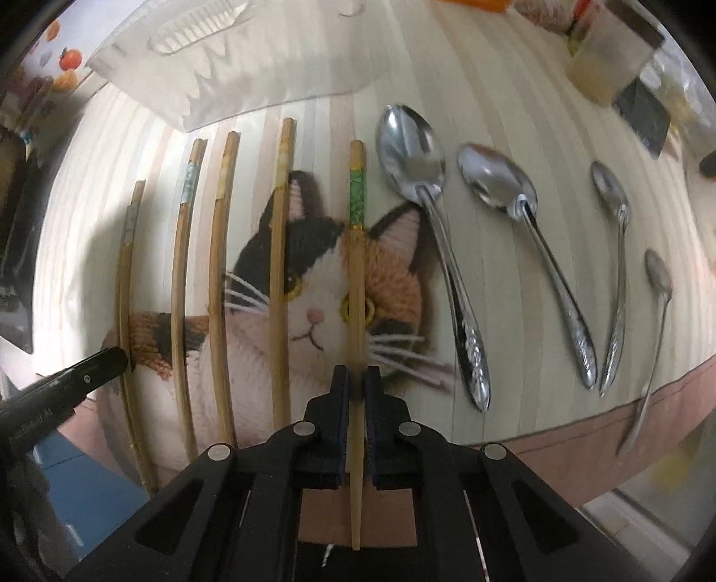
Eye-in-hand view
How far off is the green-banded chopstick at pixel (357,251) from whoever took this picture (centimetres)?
It's roughly 12.7 centimetres from the lens.
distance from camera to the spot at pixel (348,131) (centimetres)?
Close to 13.4 centimetres.
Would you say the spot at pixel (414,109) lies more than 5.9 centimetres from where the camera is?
yep
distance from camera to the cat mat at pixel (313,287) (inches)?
Roughly 5.1 inches.
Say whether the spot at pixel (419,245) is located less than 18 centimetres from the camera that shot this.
yep
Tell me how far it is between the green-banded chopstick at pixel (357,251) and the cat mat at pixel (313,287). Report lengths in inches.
About 1.0 inches, straight-line.
